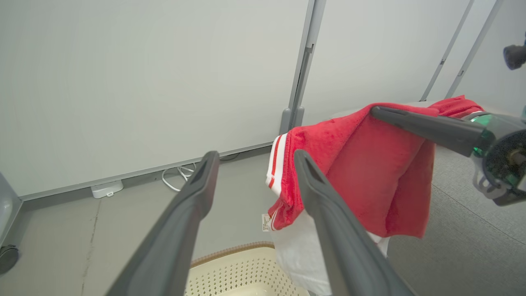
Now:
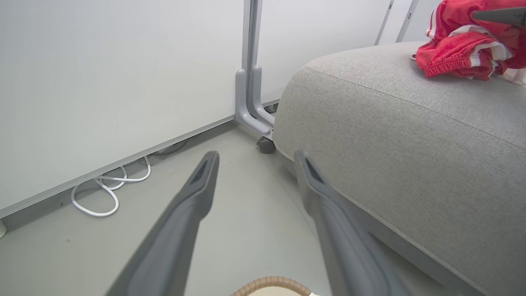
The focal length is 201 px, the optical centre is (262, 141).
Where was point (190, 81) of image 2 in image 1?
[250, 113]
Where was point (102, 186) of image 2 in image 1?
[181, 173]
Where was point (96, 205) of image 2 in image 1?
[175, 184]
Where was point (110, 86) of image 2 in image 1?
[203, 112]
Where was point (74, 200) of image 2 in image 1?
[163, 178]
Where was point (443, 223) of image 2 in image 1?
[401, 245]
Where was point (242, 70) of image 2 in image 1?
[288, 109]
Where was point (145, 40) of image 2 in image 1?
[228, 87]
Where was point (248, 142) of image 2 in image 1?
hidden
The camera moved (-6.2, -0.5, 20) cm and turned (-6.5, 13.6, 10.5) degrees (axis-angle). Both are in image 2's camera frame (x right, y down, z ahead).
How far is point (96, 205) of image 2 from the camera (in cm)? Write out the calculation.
Match in image 1: (175, 184)
Lens distortion: too large to triangulate
Estimated depth ≈ 48.2 cm
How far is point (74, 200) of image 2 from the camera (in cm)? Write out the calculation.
Match in image 1: (163, 178)
Lens distortion: too large to triangulate
Estimated depth ≈ 48.0 cm
